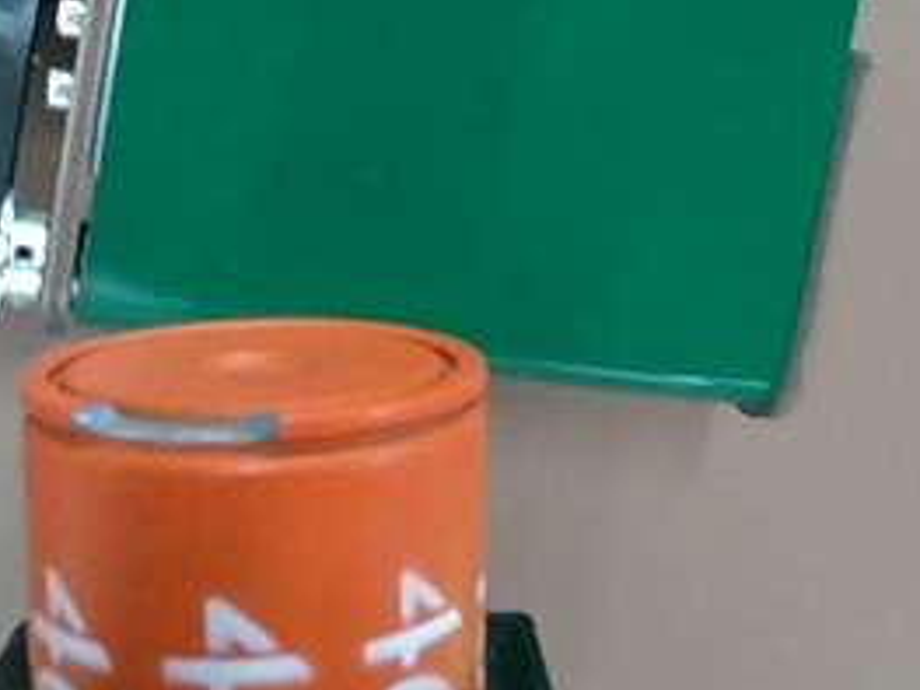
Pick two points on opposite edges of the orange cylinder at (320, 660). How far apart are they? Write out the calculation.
Physical size ≈ 4.0 cm
Edge pixels: (33, 660), (480, 660)
Size in the image = 480 - 33 = 447 px
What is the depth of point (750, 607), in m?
0.371
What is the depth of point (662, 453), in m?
0.361
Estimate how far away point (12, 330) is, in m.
0.321
